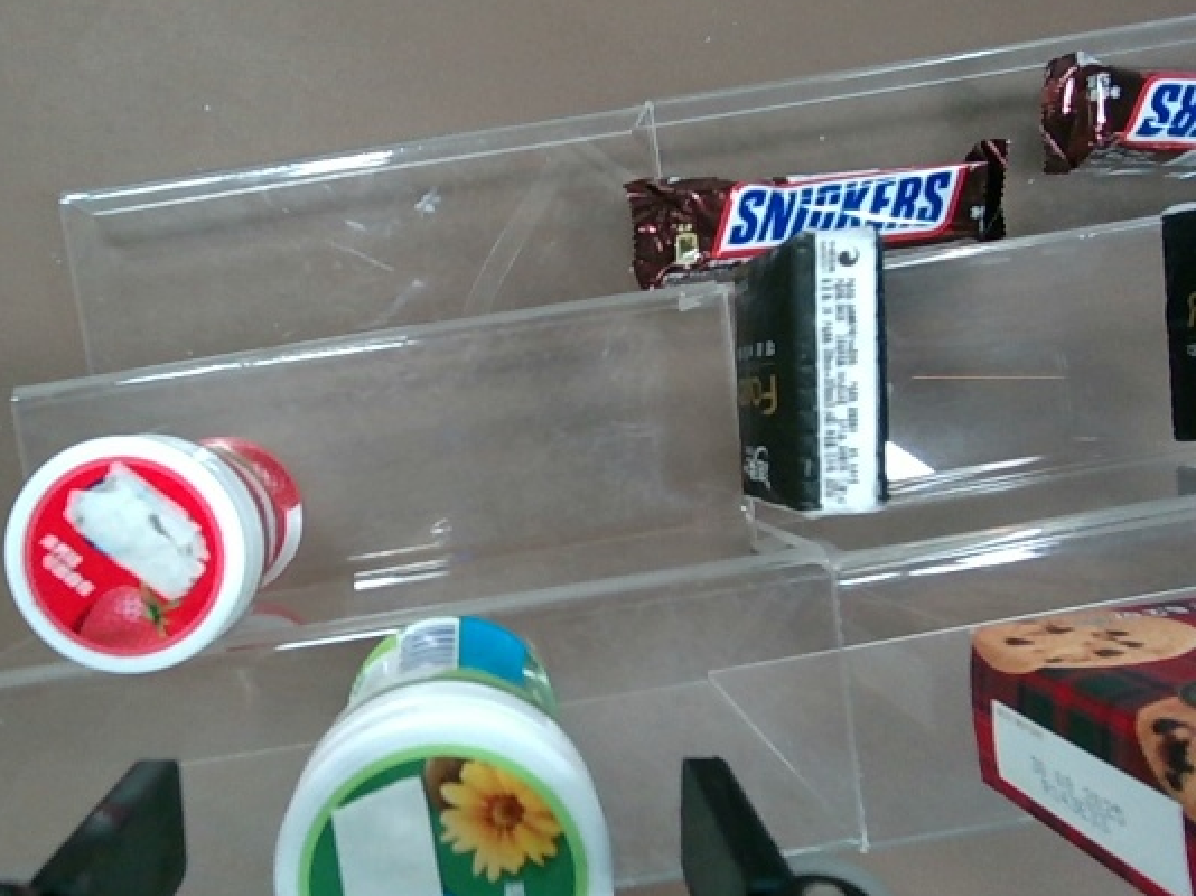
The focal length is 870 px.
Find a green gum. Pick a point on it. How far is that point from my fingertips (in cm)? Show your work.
Where the fingertips would meet: at (435, 770), depth ≈ 15.5 cm
Green gum: at (442, 841), depth ≈ 13.5 cm
Ahead = object depth - fingertip depth = 13.5 - 15.5 = -2.0 cm
Right of the fingertips ≈ 0.2 cm
Down from the fingertips ≈ 0.4 cm
Straight-line distance = √(ahead² + right² + down²) = √((-2.0)² + 0.2² + 0.4²) = 2.0 cm
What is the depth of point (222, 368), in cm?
27.7
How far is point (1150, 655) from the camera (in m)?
0.185
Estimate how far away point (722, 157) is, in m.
0.363
